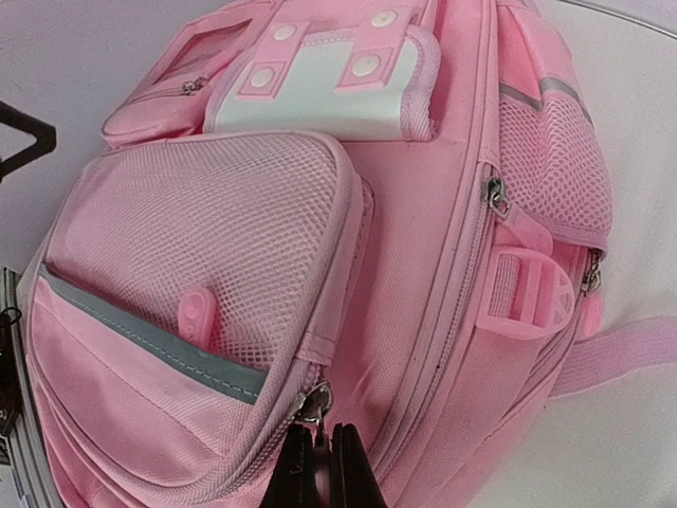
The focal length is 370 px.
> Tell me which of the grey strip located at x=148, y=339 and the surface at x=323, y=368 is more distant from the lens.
Farther: the grey strip located at x=148, y=339
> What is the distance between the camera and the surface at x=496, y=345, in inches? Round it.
I'd say 5in.
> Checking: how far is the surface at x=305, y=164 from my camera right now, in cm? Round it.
That's 13cm.
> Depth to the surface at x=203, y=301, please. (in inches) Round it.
I'd estimate 5in.
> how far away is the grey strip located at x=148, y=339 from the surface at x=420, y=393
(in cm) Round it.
approx 10cm
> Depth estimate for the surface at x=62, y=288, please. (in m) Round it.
Depth: 0.17m.
